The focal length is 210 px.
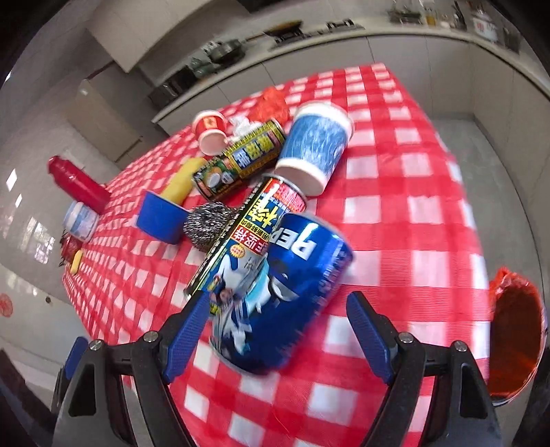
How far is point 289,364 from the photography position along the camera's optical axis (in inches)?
5.76

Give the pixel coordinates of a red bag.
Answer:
(516, 337)

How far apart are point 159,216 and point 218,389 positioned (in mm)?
208

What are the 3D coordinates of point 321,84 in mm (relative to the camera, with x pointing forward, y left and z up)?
(354, -93, 321)

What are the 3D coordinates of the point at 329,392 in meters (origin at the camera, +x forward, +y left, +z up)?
(0.122, -0.039, -0.115)

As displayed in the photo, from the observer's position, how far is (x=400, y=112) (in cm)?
22.3

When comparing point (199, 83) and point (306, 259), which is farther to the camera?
point (199, 83)

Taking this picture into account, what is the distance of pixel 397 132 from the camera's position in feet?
0.69

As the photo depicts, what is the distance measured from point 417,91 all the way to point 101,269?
2032mm

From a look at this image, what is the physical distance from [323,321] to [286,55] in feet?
5.32

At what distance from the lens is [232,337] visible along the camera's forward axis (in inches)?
4.46

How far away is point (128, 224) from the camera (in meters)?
0.41

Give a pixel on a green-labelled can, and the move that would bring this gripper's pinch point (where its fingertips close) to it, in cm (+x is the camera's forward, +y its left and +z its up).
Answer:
(241,158), offset (11.2, 4.5, 13.1)

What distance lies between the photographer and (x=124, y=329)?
25.0 cm

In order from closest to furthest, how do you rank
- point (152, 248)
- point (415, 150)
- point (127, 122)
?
1. point (415, 150)
2. point (152, 248)
3. point (127, 122)

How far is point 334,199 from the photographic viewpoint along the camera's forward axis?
20.3 cm

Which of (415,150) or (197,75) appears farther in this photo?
(197,75)

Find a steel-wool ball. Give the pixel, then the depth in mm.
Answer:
(206, 224), 205 mm

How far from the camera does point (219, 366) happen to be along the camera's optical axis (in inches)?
6.65

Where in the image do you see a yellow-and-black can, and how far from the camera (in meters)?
[251, 230], 0.167 meters

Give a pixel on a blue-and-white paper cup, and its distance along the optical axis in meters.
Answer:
(316, 144), 0.180 meters

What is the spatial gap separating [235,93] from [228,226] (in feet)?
5.71

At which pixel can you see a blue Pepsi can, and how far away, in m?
(285, 296), 0.116 m
